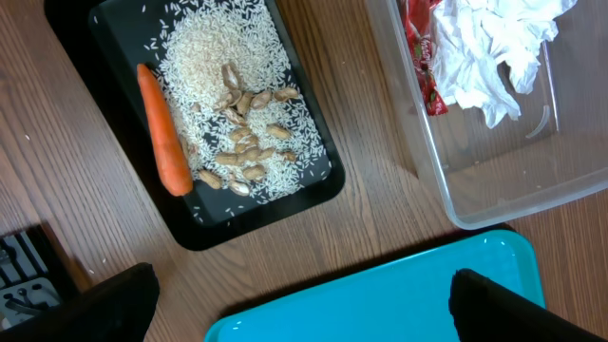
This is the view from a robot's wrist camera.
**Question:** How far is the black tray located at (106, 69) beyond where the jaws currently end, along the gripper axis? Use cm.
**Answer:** 24.3

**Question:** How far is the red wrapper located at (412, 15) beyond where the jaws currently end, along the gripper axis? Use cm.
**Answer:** 23.6

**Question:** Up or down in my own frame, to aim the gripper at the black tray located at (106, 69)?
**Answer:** up

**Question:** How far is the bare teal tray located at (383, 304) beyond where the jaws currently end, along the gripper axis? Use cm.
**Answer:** 20.2

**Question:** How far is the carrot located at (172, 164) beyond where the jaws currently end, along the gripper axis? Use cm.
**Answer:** 20.9

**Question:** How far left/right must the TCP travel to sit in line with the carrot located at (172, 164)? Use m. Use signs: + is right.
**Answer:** -0.133

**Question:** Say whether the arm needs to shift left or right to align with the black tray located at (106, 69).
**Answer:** left

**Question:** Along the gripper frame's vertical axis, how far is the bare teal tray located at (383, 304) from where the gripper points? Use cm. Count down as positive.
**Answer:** 24.6

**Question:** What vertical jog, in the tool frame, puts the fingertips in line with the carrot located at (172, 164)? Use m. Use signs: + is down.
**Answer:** 0.057

